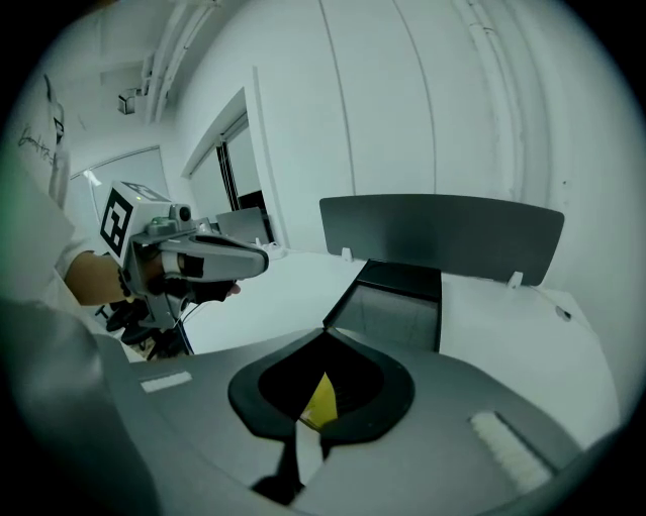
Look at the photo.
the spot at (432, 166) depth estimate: 391 millimeters
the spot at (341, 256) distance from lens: 653 millimeters
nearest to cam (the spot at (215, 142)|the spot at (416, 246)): the spot at (416, 246)
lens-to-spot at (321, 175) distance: 619 millimeters
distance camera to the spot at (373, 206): 452 millimeters
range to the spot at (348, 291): 344 millimeters
